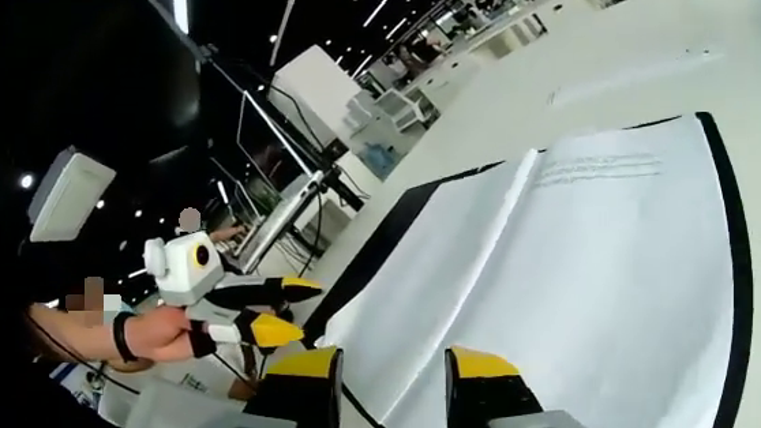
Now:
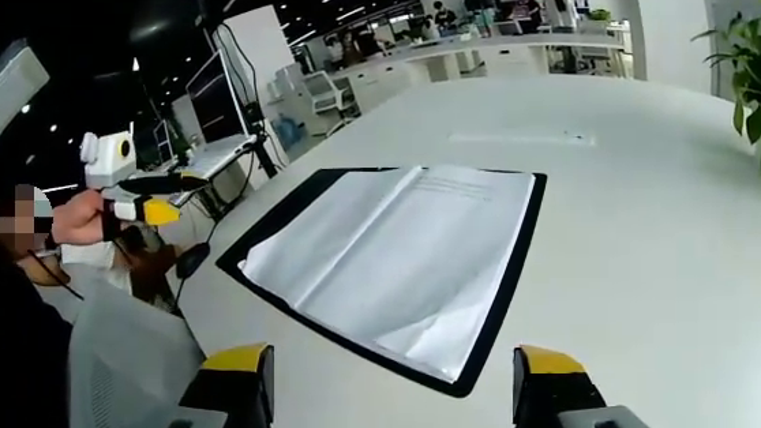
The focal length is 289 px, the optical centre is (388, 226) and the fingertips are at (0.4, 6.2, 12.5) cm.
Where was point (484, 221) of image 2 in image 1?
[669, 203]
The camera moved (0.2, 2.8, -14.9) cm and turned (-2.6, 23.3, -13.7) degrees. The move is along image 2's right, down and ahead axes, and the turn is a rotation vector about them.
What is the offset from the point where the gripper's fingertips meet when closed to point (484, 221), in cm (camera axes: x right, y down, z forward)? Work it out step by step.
Match in image 1: (669, 203)
Lens distortion: too large to triangulate
Depth by eye ≈ 31.8 cm
Right of the camera ≈ 11.1 cm
Down from the camera ≈ -0.6 cm
From the fingertips = (right, down, depth) - fingertips = (11.1, -0.6, 31.8) - (0.4, 6.2, 12.5) = (10.7, -6.8, 19.3) cm
Between the fingers? no
